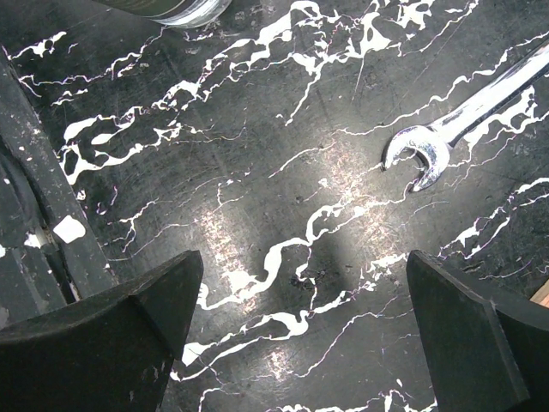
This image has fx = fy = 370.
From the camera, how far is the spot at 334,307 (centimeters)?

25.9 cm

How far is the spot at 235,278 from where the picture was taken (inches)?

10.5 in

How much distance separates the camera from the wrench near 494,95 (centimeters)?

25.2 cm

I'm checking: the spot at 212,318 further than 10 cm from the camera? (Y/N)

Y

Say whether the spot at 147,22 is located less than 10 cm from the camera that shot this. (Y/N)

N

